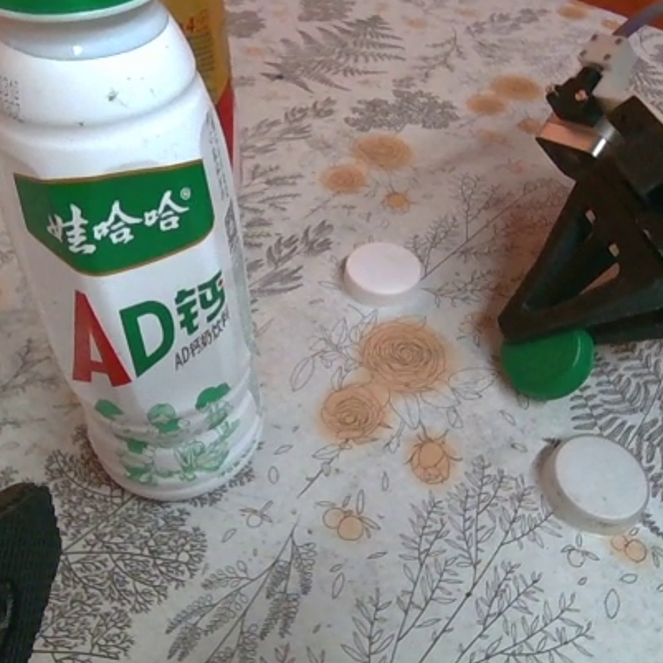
**If the white cap at (382, 271) slid steadily rightward across the picture while the dark green cap at (548, 369) stayed put, would their side-to-side gap shrink at first?**
yes

**Treating the image as a 2D array with row 0 at the bottom, is the dark green cap at (548, 369) in a lower-numbered row than the white bottle at (114, 187)?**
yes

**The dark green cap at (548, 369) would linger in the frame longest under a pan in which direction, left or right?**
right

**If the dark green cap at (548, 369) and the white bottle at (114, 187) were lined up directly in front of the lens without changing how far each is from it, which would be at least partly hidden, the white bottle at (114, 187) or the dark green cap at (548, 369)?**
the dark green cap

**If the items were numbered upward starting from the bottom of the picture, which of the dark green cap at (548, 369) or the white bottle at (114, 187) gets the larger number?**
the white bottle

**Switching sharp focus from the white bottle at (114, 187) to the dark green cap at (548, 369), should the focus distance move farther or nearer?**
farther

